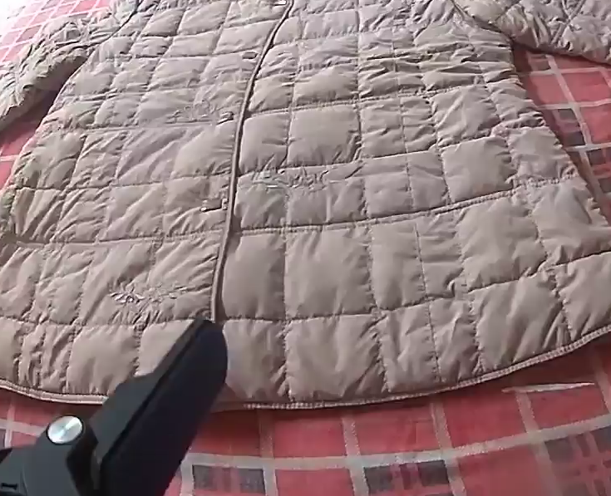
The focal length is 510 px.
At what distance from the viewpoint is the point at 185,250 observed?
33.5 centimetres

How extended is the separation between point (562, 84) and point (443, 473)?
0.340 m

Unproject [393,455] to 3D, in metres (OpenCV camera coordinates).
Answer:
(0.041, 0.111, 0.253)

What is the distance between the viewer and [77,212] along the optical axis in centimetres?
38.1

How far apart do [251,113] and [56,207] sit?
0.600 feet

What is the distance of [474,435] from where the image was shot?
0.249 metres

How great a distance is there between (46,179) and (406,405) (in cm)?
34.3

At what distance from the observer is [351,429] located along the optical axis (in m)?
0.266

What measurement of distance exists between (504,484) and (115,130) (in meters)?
0.399

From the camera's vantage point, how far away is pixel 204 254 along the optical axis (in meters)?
0.329

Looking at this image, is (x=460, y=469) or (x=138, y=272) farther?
(x=138, y=272)

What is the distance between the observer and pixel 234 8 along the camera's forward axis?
53.2 centimetres

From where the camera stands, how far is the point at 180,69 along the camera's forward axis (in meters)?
0.468

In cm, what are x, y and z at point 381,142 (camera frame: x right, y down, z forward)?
(5.4, -7.6, 36.0)

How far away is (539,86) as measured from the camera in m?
0.390

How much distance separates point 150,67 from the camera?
18.94 inches

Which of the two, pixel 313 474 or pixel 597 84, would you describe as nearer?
pixel 313 474

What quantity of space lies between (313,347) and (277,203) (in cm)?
10.9

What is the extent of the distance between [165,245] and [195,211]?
0.107 feet

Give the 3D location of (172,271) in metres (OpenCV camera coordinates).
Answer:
(-0.087, 0.016, 0.324)
